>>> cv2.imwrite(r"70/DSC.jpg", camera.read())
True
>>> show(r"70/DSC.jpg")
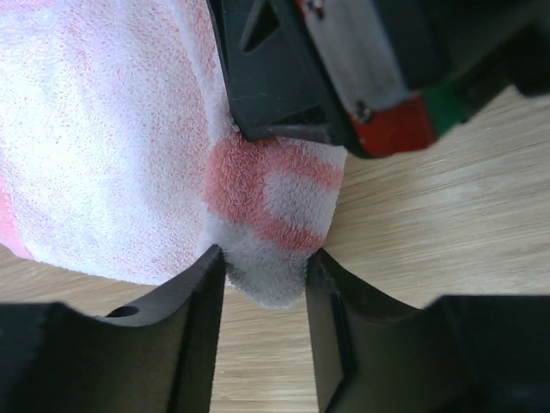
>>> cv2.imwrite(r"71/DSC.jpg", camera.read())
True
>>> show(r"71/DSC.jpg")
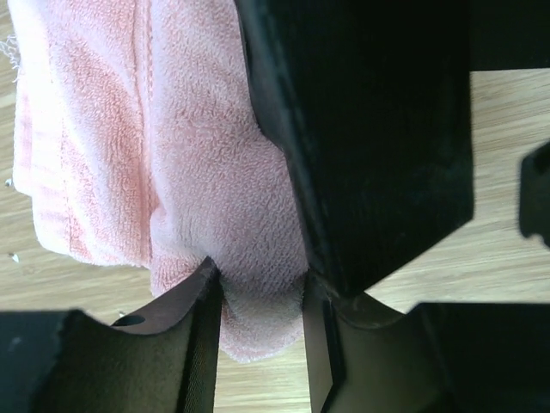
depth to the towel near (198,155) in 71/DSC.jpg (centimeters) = 12.0
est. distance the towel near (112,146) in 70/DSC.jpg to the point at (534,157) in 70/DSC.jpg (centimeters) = 15.4
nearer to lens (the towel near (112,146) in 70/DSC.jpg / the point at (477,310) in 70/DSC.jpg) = point at (477,310) in 70/DSC.jpg
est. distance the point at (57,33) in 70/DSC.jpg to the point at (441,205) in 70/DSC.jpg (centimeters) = 15.8
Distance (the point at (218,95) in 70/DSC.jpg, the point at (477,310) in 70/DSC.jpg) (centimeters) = 10.0
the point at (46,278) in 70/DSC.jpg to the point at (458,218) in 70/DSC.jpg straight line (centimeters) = 25.3
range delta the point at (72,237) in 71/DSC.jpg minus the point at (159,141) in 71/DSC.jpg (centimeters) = 4.2
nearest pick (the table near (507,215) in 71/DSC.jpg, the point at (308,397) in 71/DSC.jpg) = point at (308,397) in 71/DSC.jpg
